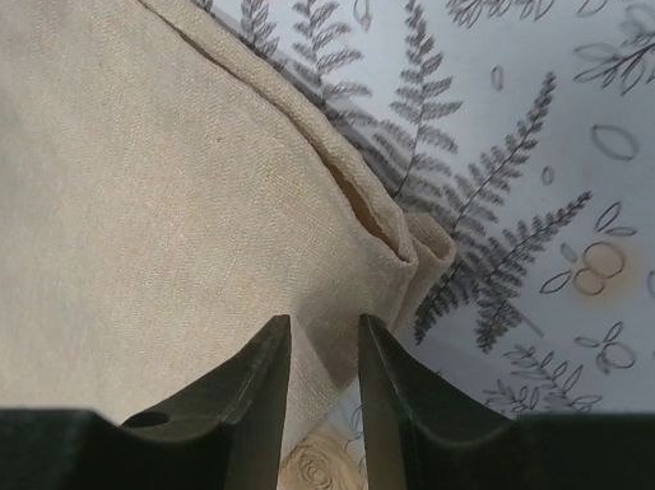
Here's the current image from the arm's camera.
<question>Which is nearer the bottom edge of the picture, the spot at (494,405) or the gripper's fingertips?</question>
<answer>the spot at (494,405)</answer>
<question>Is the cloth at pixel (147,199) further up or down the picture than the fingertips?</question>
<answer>up</answer>
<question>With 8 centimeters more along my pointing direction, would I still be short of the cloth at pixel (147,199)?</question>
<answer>no</answer>
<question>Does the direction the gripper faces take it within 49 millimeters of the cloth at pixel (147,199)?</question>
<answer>no</answer>
